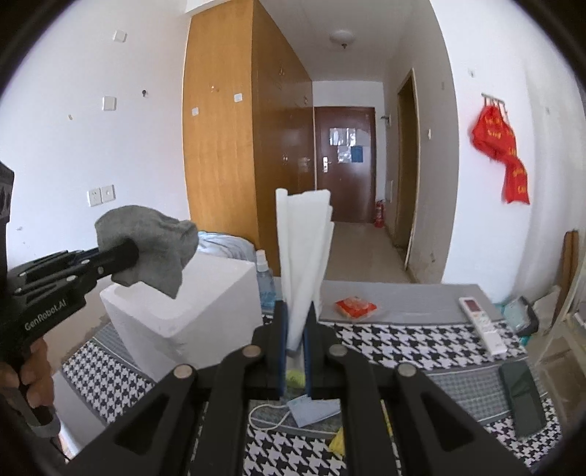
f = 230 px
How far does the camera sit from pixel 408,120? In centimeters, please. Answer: 205.7 cm.
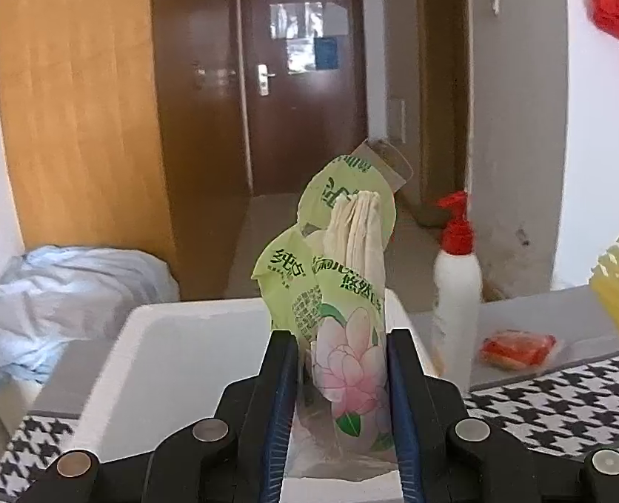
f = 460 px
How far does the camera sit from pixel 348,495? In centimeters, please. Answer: 15.2 cm.
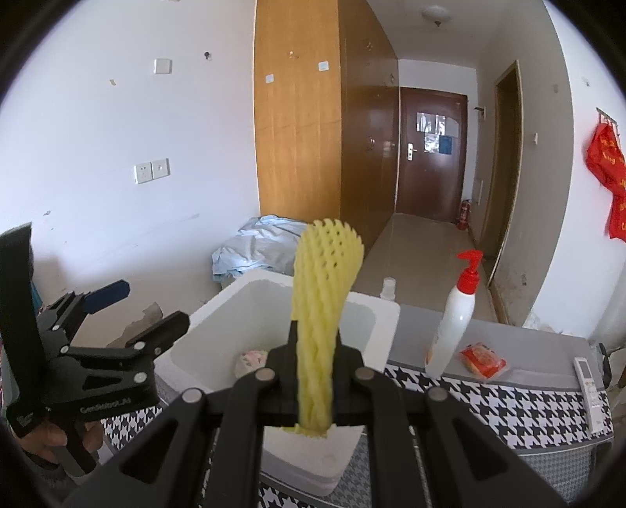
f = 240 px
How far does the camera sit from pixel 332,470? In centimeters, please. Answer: 9.3 cm.
